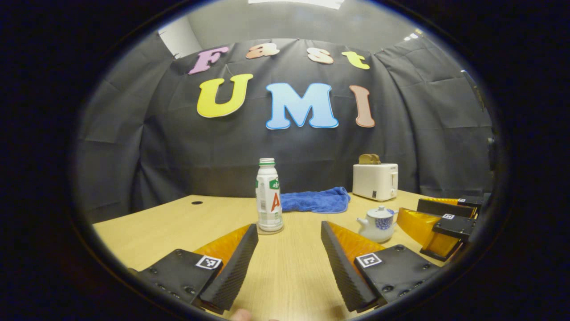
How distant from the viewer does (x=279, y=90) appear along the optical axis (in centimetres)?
72.2

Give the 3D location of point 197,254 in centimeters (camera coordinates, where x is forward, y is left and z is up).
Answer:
(6.5, 6.2, -7.3)

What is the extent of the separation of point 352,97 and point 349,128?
9.68 inches

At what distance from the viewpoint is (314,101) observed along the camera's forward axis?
0.714 m

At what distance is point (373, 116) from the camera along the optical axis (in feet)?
2.372

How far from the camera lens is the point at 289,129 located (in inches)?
27.85

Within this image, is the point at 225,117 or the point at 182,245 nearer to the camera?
the point at 182,245

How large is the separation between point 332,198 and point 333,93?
26.18 inches

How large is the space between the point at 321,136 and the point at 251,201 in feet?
1.652

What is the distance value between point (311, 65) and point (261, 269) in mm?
1137

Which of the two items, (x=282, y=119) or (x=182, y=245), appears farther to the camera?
(x=282, y=119)

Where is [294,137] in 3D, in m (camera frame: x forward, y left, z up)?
(0.704, -0.045, 0.147)

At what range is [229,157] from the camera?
2.290 ft

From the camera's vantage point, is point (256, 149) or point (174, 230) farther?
point (256, 149)

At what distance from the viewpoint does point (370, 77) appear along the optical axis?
739 mm

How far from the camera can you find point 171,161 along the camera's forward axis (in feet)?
2.264

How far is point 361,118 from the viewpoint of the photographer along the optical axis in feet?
2.356
